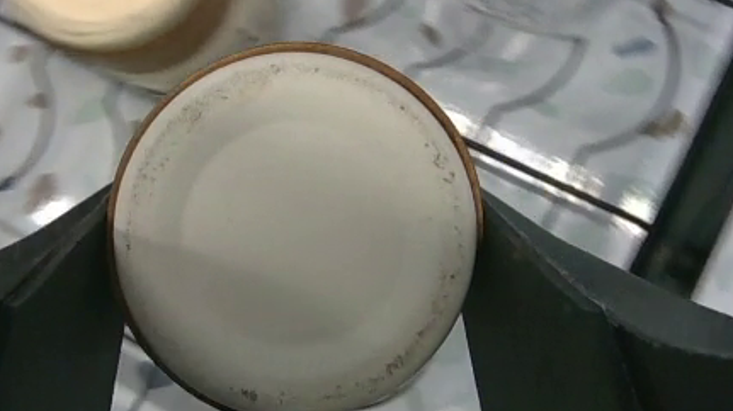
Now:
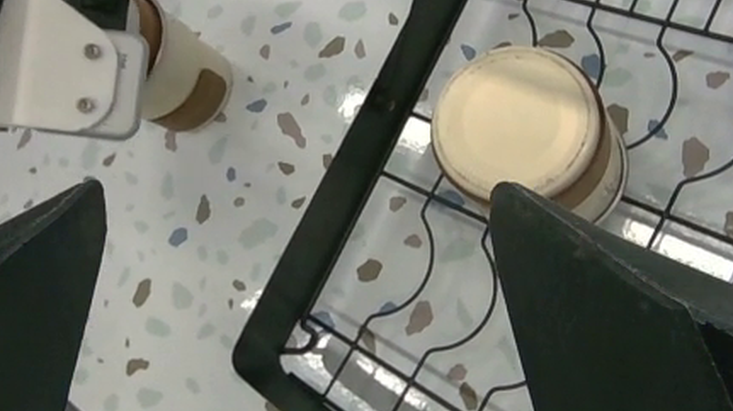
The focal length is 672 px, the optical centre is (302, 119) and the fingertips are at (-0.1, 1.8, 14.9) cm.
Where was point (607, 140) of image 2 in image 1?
out of view
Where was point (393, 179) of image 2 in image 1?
[4, 21]
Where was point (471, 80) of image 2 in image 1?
out of view
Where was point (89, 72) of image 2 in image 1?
out of view
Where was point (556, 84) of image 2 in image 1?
out of view
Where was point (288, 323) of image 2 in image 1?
out of view
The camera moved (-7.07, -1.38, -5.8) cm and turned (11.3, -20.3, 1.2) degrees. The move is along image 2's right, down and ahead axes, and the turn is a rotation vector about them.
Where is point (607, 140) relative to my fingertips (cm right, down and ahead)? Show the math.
In image 1: out of view, so can't triangulate
Depth by eye ~ 26.9 cm
Right of the camera = (x - centre x) * depth / focal length = (607 - 302) * 26.9 / 672 = 12.2 cm
Down from the camera = (y - centre y) * depth / focal length = (140 - 119) * 26.9 / 672 = 0.8 cm
From the fingertips = (right, down, depth) - fingertips = (12.2, 0.8, 26.9) - (-0.1, 1.8, 14.9) = (12.3, -1.0, 12.0) cm
Between the fingers? no
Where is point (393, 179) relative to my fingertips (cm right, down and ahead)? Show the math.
In image 1: (4, 21)
Lens distortion: small
Corrected for the turn = (4, 21) rotated by (-11.3, 20.3, -1.2) degrees = (261, 161)
Disparity in x = 261 - 393 = -132 px
Pixels from centre = 261 - 302 = -41 px
Depth = (focal length * move right - pixels from centre * move ahead) / disparity = (672 * (-7.07) - (-41) * (-5.8)) / (-132) = (-4751.04 - 237.8) / (-132) = -4988.84 / (-132) = 37.8 cm
Right of the camera = (x - centre x) * depth / focal length = (393 - 302) * 37.8 / 672 = 5.1 cm
Down from the camera = (y - centre y) * depth / focal length = (179 - 119) * 37.8 / 672 = 3.4 cm
From the fingertips = (right, down, depth) - fingertips = (5.1, 3.4, 37.8) - (-0.1, 1.8, 14.9) = (5.2, 1.6, 22.9) cm
Between the fingers? no
